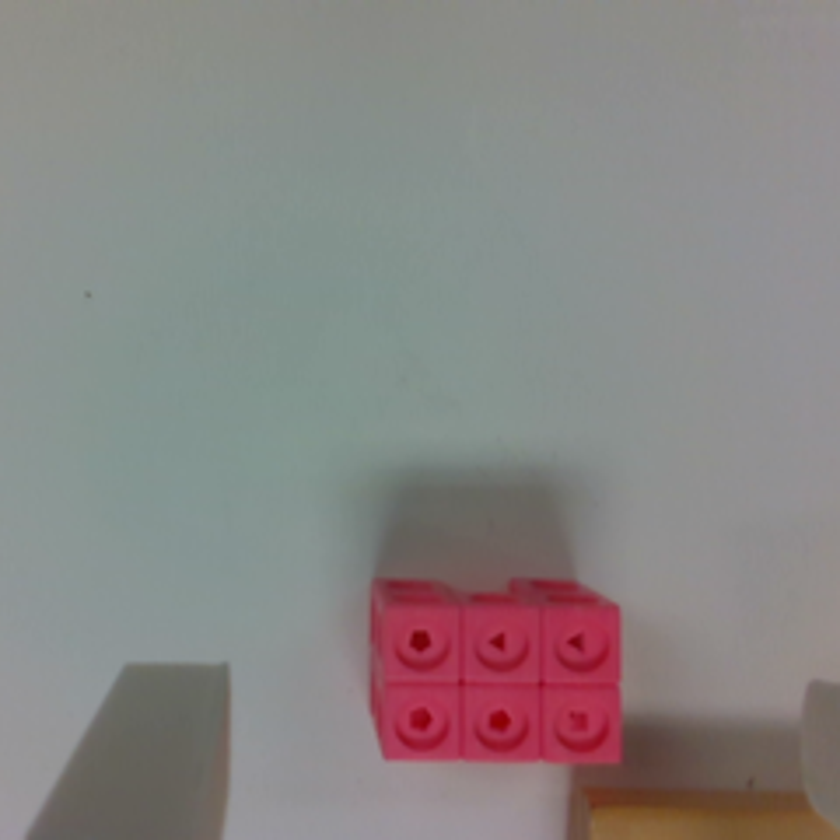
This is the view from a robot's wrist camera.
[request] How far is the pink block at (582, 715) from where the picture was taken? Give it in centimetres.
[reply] 27.2cm, roughly.
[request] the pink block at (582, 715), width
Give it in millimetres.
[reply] About 19mm.
